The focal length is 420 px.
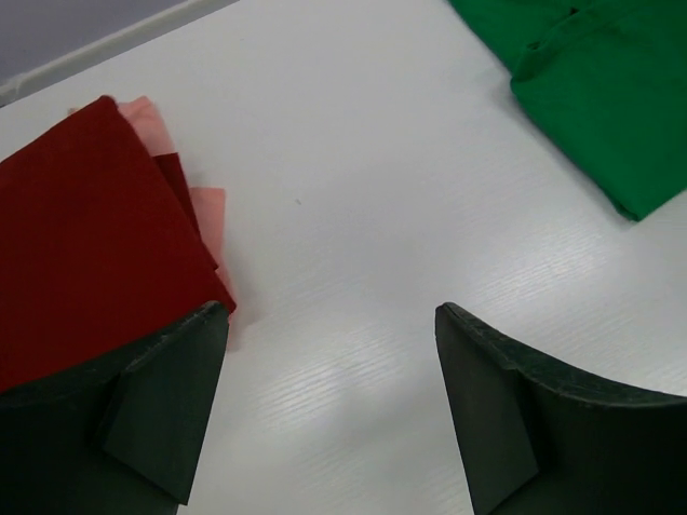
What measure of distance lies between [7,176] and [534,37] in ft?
1.523

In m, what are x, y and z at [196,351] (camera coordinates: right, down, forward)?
(-0.041, 0.026, 0.118)

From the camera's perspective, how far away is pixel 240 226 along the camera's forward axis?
0.374 meters

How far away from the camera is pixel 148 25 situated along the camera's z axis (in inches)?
17.98

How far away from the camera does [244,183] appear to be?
38.6 cm

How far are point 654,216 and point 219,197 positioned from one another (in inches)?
14.43

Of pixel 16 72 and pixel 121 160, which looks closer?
pixel 121 160

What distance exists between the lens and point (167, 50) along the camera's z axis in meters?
0.440

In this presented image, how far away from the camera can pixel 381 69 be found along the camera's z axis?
0.406 m

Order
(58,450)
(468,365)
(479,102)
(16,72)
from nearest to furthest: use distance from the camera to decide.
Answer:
(58,450)
(468,365)
(479,102)
(16,72)

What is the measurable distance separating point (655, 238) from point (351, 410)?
277mm

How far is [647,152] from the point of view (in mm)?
343

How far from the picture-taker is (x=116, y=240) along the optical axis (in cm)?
30.9

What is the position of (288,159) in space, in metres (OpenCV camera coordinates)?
(-0.050, -0.090, 0.388)

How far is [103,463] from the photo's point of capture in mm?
74

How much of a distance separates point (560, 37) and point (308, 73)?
23.0cm

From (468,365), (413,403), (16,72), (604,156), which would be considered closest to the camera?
(468,365)

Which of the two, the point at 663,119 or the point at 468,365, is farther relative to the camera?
the point at 663,119

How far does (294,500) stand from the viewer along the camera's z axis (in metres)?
0.306

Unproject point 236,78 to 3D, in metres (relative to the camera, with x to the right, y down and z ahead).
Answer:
(-0.107, -0.178, 0.421)

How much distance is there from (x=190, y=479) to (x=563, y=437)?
0.320ft

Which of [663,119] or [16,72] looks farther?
[16,72]

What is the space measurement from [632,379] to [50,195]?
18.04 inches
